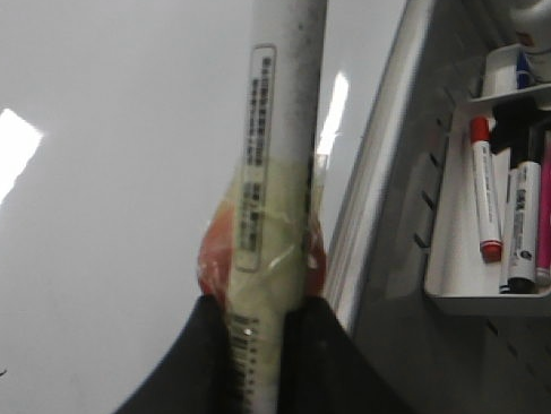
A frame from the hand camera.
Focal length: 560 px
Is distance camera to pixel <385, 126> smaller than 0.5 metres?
yes
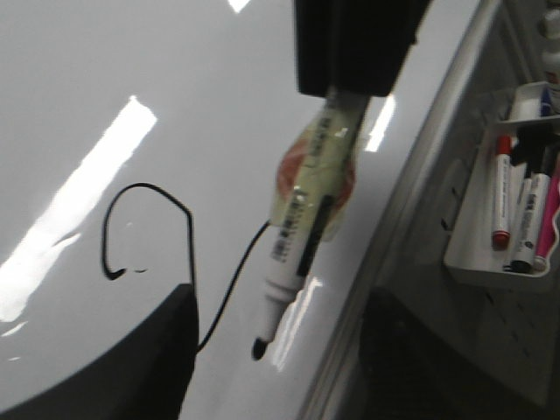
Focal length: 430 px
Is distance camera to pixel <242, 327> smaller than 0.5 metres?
yes
